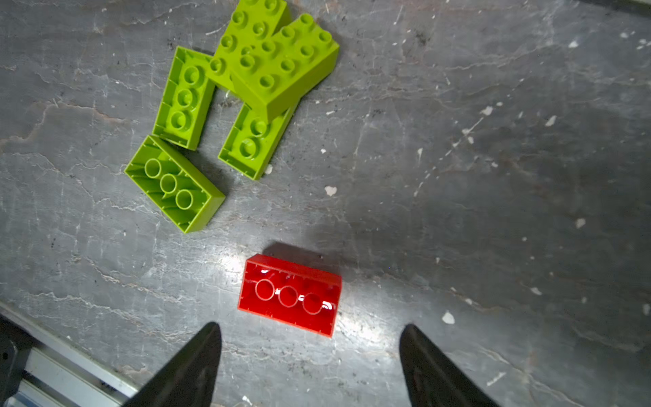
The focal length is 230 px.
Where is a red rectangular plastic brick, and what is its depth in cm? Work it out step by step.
Location: (290, 293)
Edges: (242, 281), (338, 307)
Apparent span = √((338 − 242)² + (307 − 281)²) = 99 px
Real span ≈ 6.3 cm
Distance = focal length × real span ÷ apparent span = 230 × 6.3 ÷ 99 = 14.6 cm
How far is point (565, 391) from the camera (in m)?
0.143
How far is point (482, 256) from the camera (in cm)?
15.0
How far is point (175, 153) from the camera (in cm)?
16.6
